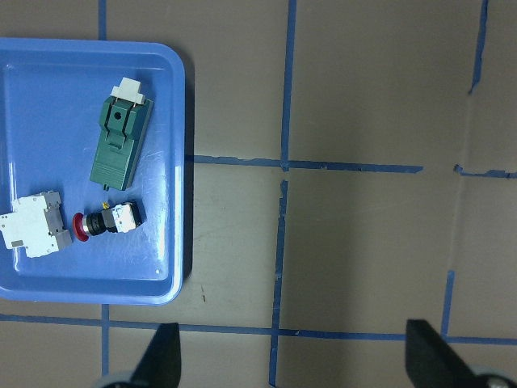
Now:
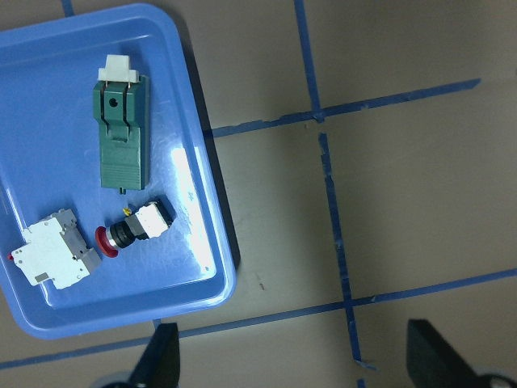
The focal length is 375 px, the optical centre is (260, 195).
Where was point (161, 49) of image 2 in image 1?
[169, 82]
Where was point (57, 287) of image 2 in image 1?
[28, 255]
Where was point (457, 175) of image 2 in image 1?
[389, 243]
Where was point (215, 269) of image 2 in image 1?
[167, 273]
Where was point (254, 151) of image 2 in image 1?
[224, 181]
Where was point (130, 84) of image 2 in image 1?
[135, 104]
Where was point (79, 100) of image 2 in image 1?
[91, 105]
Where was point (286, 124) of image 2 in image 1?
[256, 166]
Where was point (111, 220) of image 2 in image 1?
[90, 209]
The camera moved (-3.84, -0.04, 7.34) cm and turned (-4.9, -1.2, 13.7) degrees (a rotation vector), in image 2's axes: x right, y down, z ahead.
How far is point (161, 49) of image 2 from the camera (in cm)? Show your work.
Same point in image 1: (169, 82)
Lens distortion: small
With the camera's turn undone = (169, 82) rotated by (4.9, 1.2, -13.7) degrees = (146, 72)
Shift in y = 72 - 49 = 23 px
Pixels from centre = 72 - 195 = -123 px
Depth = (focal length · move down - pixels from centre · move ahead) / shift = (375 · (-0.04) - (-123) · 7.34) / 23 = (-15 - (-902.82)) / 23 = 887.82 / 23 = 38.6 cm
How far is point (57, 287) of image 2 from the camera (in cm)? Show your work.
Same point in image 1: (28, 255)
Lens distortion: small
With the camera's turn undone = (28, 255) rotated by (4.9, 1.2, -13.7) degrees = (59, 273)
Shift in y = 273 - 287 = -14 px
Pixels from centre = 273 - 195 = 78 px
Depth = (focal length · move down - pixels from centre · move ahead) / shift = (375 · (-0.04) - 78 · 7.34) / (-14) = (-15 - 572.52) / (-14) = -587.52 / (-14) = 42.0 cm
